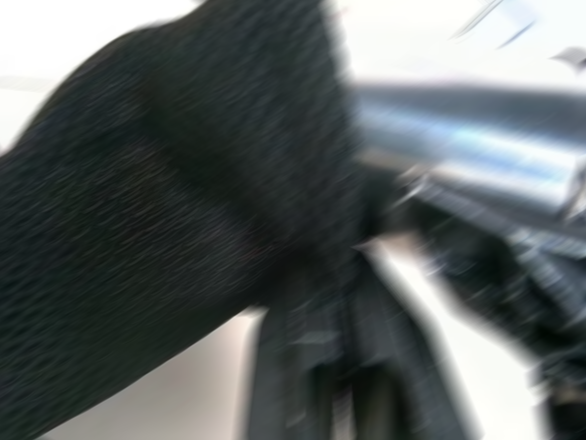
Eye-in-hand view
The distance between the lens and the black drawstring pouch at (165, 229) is 10.1 cm.
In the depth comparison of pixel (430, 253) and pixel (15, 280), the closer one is pixel (430, 253).
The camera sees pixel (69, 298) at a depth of 9.6 cm.
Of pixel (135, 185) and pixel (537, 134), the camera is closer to pixel (537, 134).
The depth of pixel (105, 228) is 9.9 cm.
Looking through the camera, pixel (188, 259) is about 10.3 cm away.
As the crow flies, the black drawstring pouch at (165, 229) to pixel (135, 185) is 1.5 cm.
